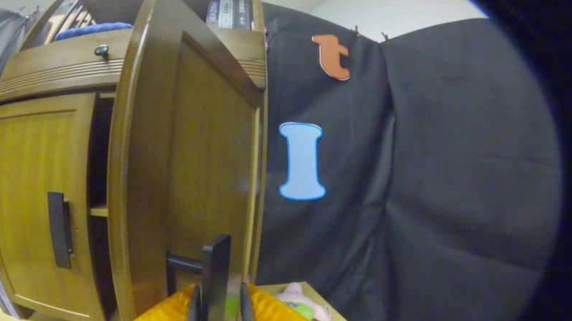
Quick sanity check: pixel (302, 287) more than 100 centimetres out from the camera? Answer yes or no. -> no
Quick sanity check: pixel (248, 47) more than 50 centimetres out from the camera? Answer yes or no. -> no
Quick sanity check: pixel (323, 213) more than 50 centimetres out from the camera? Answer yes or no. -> yes
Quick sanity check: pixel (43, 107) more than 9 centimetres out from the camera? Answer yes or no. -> yes
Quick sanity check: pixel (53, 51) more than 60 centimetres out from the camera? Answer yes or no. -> no
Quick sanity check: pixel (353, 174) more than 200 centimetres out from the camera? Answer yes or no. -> no
